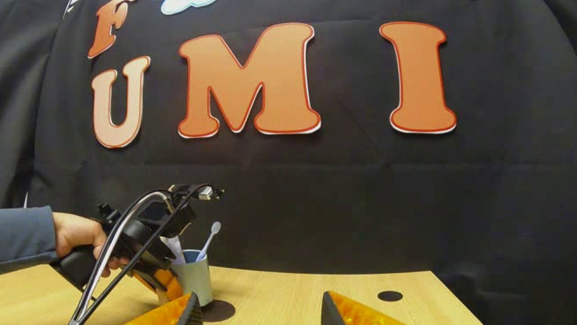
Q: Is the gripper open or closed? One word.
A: Open
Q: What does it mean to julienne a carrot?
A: Cut it into thin matchsticks
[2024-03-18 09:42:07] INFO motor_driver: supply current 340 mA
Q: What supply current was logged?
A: 340 mA
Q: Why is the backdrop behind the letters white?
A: The backdrop isn't white; it's black.
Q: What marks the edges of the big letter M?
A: The letter M has a darker red outline near its edges.
Q: What is the depth separation between the spot near (222,310) and the spot at (369,104), the farther of the two?
A: around 12 centimetres
